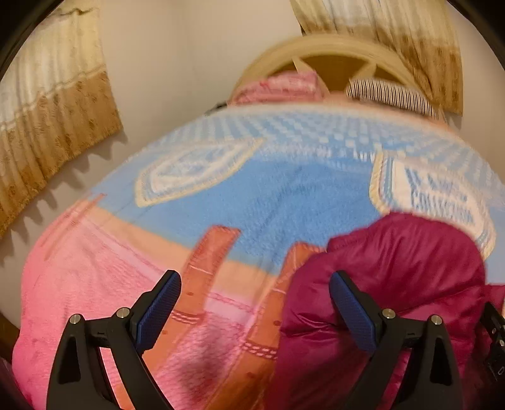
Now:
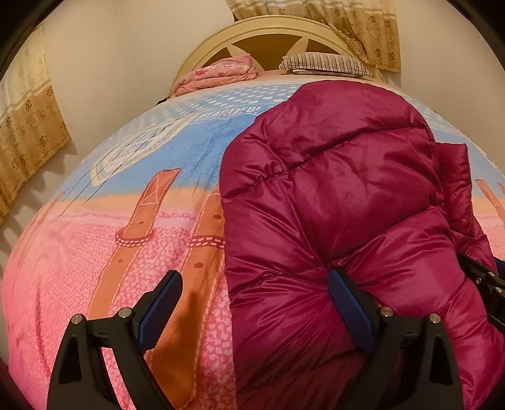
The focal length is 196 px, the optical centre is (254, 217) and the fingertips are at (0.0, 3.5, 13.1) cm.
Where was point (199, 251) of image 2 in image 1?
[253, 359]
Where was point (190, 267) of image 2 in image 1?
[241, 373]
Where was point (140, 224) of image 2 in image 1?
[189, 295]
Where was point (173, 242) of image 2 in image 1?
[226, 336]
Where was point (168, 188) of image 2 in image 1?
[225, 256]
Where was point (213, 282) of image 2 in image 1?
[261, 391]
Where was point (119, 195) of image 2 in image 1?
[165, 240]
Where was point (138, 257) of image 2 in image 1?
[186, 338]
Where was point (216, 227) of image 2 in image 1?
[274, 337]
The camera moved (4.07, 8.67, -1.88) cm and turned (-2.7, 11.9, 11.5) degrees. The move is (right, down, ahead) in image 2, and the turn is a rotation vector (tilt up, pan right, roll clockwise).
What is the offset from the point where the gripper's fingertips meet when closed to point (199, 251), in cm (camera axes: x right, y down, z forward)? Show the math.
Same point in image 1: (253, 359)
Lens distortion: too large to triangulate
Depth by eye: about 16.1 cm
Right of the camera: about -4.7 cm
Down from the camera: about 2.8 cm
From the fingertips = (right, down, depth) - fingertips = (-4.7, 2.8, 16.1) - (0.0, 3.5, 13.1) = (-4.7, -0.7, 3.0) cm
Would the fingertips close on that exact spot? no
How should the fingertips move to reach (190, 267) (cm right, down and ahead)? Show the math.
Same point in image 1: (241, 373)
Lens distortion: too large to triangulate
Depth by eye: about 15.0 cm
Right of the camera: about -5.2 cm
Down from the camera: about 4.0 cm
From the fingertips = (right, down, depth) - fingertips = (-5.2, 4.0, 15.0) - (0.0, 3.5, 13.1) = (-5.2, 0.5, 1.9) cm
Would the fingertips close on that exact spot? no
